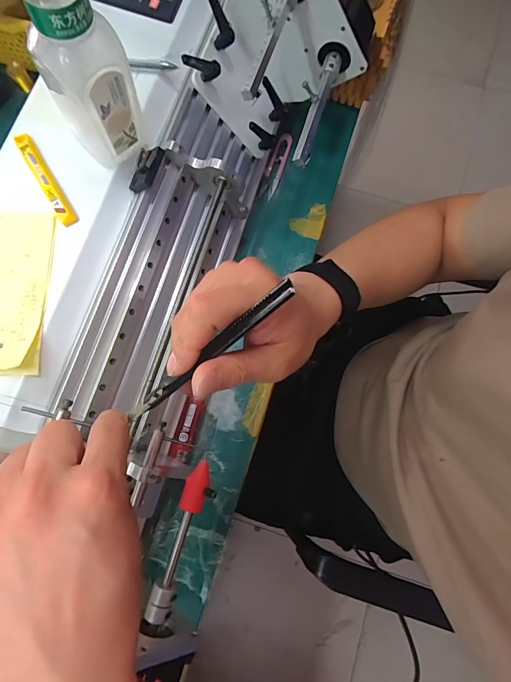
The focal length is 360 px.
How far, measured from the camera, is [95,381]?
33.0 centimetres

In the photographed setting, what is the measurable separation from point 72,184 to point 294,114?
309 millimetres

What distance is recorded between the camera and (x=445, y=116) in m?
1.419

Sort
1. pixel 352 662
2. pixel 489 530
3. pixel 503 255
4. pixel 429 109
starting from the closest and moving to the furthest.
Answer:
pixel 489 530, pixel 503 255, pixel 352 662, pixel 429 109

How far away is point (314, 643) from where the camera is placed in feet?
3.372

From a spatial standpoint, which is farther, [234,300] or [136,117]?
[136,117]

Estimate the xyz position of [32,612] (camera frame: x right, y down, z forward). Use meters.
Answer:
(-0.096, 0.117, 0.157)

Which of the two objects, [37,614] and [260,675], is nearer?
[37,614]

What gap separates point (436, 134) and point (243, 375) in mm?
1664

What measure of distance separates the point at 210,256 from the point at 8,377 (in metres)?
0.225

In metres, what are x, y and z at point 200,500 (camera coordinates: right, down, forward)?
(-0.046, 0.134, 0.303)

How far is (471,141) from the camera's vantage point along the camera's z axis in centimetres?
146.4

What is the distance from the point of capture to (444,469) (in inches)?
11.45

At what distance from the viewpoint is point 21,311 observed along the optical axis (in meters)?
0.319

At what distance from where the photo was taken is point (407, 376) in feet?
1.311

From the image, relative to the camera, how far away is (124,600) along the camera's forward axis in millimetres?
175

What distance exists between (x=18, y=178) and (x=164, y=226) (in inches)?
6.85

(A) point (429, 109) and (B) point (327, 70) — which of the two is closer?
(B) point (327, 70)

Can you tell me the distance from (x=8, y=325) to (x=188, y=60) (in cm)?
29.3

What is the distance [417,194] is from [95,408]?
65.87 inches

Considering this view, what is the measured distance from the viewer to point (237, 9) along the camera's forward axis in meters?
0.384

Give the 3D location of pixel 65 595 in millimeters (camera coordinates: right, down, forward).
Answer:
(-84, 113, 161)

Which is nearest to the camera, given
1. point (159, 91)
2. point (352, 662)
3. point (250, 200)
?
point (159, 91)
